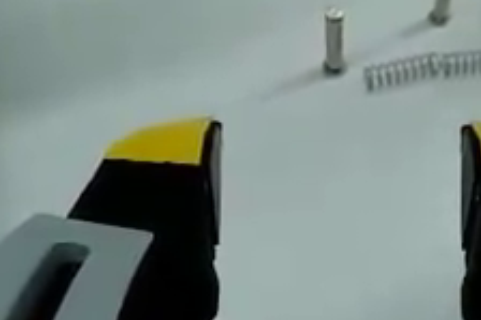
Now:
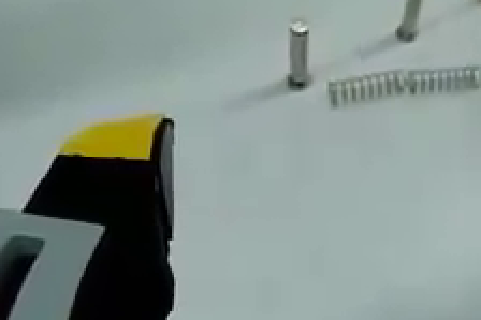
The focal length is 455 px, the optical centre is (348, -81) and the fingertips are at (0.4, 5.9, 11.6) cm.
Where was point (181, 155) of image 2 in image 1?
[227, 157]
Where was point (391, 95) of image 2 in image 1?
[425, 79]
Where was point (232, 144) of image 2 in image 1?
[271, 134]
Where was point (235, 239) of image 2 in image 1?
[275, 228]
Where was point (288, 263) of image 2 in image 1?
[328, 250]
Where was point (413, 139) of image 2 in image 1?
[449, 121]
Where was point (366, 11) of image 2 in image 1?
out of view
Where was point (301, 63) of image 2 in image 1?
[336, 49]
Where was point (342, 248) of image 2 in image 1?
[380, 232]
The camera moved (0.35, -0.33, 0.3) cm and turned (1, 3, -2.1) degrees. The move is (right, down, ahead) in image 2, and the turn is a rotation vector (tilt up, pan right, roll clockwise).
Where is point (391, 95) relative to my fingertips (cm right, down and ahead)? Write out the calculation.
Match in image 1: (425, 79)
Lens distortion: too large to triangulate
Estimated depth ≈ 29.4 cm
Right of the camera ≈ 2.9 cm
Down from the camera ≈ 12.1 cm
From the fingertips = (right, down, depth) − fingertips = (2.9, 12.1, 29.4) − (0.4, 5.9, 11.6) = (2.5, 6.2, 17.8) cm
Would the fingertips close on that exact spot? no
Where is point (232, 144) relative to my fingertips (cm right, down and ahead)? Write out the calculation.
Match in image 1: (271, 134)
Lens distortion: too large to triangulate
Estimated depth ≈ 25.2 cm
Right of the camera ≈ -7.2 cm
Down from the camera ≈ 14.0 cm
From the fingertips = (right, down, depth) − fingertips = (-7.2, 14.0, 25.2) − (0.4, 5.9, 11.6) = (-7.6, 8.1, 13.6) cm
Would the fingertips close on that exact spot? no
